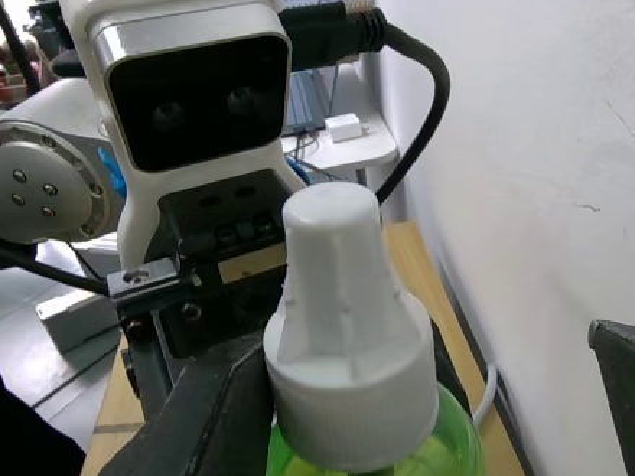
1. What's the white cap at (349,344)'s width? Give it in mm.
27 millimetres
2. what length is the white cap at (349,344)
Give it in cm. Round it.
5 centimetres
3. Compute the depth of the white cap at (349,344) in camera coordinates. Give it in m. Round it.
0.09 metres
